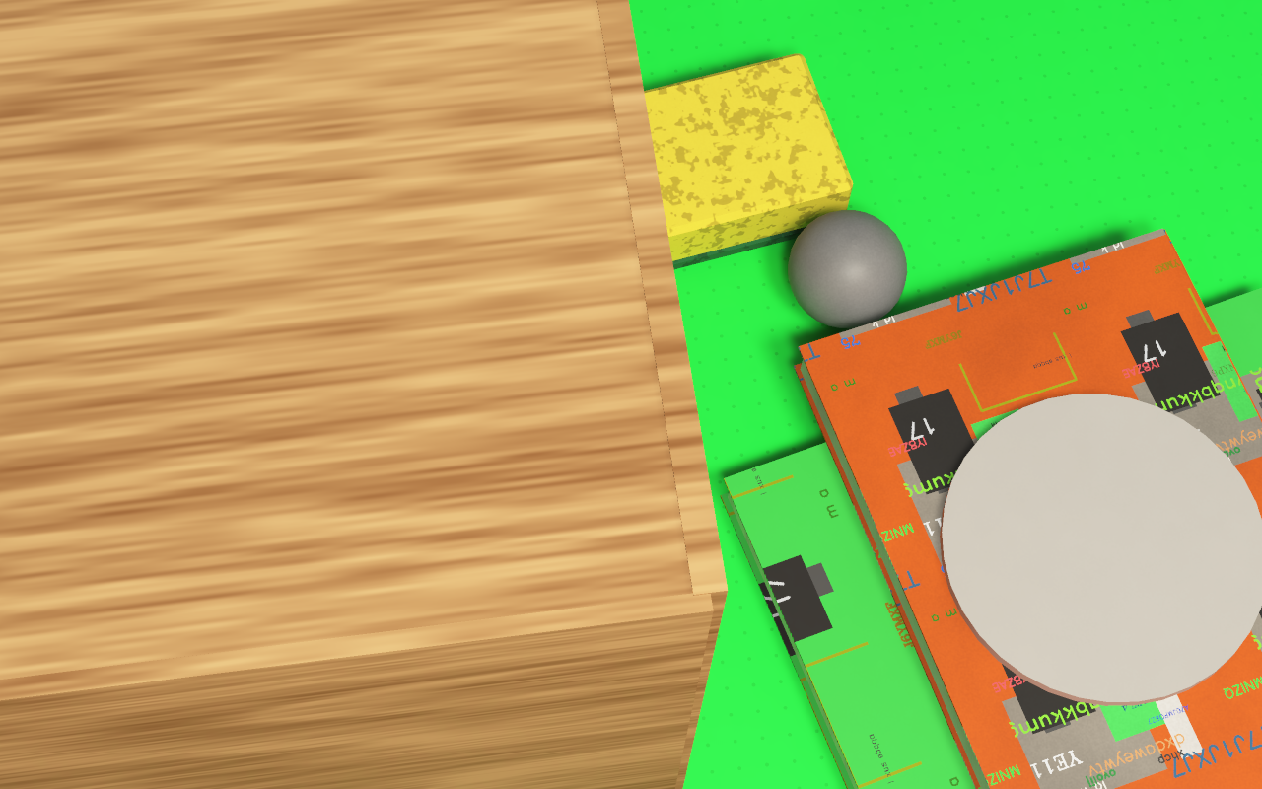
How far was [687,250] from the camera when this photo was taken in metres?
0.810

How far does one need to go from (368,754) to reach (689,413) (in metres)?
0.108

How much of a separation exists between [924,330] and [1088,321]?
0.055 metres

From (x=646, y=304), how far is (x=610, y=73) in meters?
0.054

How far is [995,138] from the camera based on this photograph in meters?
0.847

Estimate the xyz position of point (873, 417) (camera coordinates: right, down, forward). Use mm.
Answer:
(78, 7, 767)

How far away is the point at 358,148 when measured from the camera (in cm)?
49.0

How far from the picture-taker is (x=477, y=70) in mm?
498

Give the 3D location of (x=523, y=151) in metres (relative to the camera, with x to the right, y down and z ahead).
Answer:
(-0.022, -0.050, 0.491)

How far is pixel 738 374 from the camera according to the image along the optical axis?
0.807 m

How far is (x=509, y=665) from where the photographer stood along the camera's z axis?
46.6cm

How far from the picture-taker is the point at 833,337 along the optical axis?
778 mm

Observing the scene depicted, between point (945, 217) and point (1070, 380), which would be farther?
point (945, 217)

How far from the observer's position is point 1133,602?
74.1 centimetres

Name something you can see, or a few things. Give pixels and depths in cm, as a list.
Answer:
- coaster [1103,549]: 74.8 cm
- ball [847,268]: 78.2 cm

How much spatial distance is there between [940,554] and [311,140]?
32.2 centimetres

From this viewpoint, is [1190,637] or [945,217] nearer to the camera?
[1190,637]

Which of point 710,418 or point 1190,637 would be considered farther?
point 710,418
